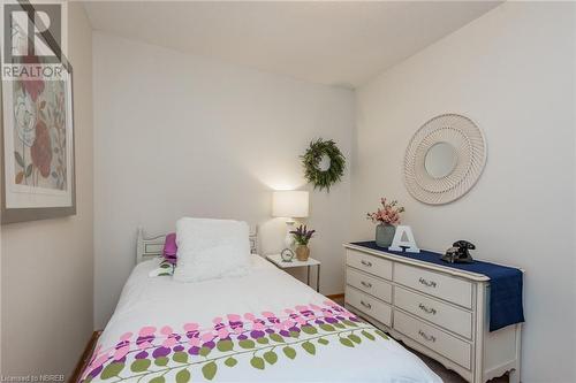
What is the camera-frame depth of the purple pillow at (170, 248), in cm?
228.9
